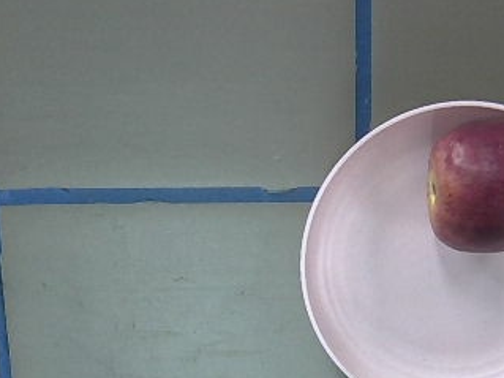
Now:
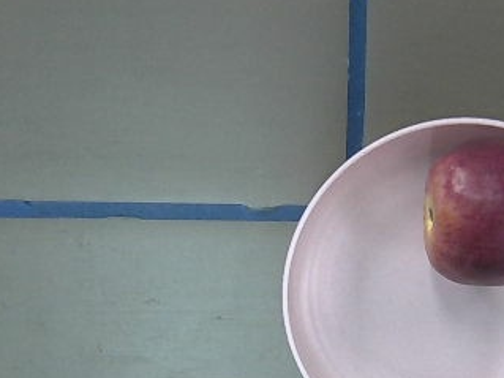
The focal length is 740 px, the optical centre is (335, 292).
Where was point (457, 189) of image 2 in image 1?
[456, 161]
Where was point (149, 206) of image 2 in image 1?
[176, 191]
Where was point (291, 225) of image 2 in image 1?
[306, 205]
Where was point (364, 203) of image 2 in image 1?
[373, 182]
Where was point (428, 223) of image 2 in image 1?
[432, 197]
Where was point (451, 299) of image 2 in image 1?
[454, 268]
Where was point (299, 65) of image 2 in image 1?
[311, 59]
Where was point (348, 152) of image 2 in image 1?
[357, 136]
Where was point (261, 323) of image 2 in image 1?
[281, 297]
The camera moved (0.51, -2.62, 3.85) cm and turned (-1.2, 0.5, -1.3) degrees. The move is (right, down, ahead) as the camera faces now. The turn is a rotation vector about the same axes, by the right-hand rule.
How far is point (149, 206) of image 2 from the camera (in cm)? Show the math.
Match in image 1: (176, 191)
Lens distortion: small
Without the rotation = (176, 191) rotated by (1.2, -0.5, 1.3) degrees = (171, 171)
Parallax in y = 171 - 206 = -35 px
Pixels from centre = 171 - 292 = -121 px
Depth = (focal length · move down - pixels from centre · move ahead) / parallax = (740 · (-2.62) - (-121) · 3.85) / (-35) = (-1938.8 - (-465.85)) / (-35) = -1472.95 / (-35) = 42.1 cm
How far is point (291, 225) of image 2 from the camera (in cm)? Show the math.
Match in image 1: (306, 205)
Lens distortion: small
Without the rotation = (306, 205) rotated by (1.2, -0.5, 1.3) degrees = (302, 189)
Parallax in y = 189 - 225 = -36 px
Pixels from centre = 189 - 292 = -103 px
Depth = (focal length · move down - pixels from centre · move ahead) / parallax = (740 · (-2.62) - (-103) · 3.85) / (-36) = (-1938.8 - (-396.55)) / (-36) = -1542.25 / (-36) = 42.8 cm
